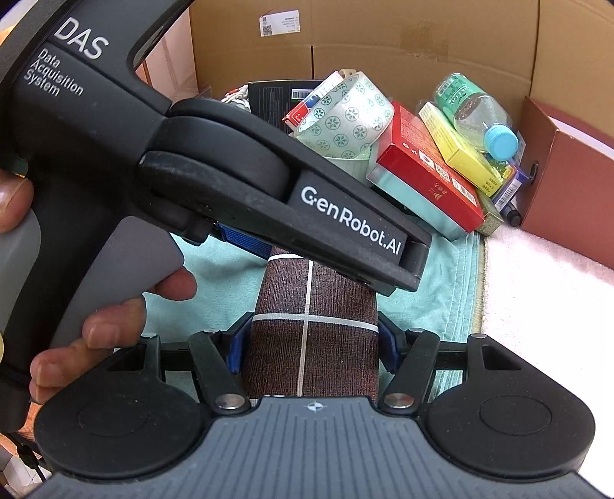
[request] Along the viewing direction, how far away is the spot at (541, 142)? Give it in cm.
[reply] 19.4
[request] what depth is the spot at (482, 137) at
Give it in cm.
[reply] 22.1
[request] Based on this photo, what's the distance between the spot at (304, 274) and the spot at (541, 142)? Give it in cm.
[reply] 25.8
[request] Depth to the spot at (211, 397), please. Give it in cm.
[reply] 5.7
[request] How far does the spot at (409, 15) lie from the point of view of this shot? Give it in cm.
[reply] 28.1
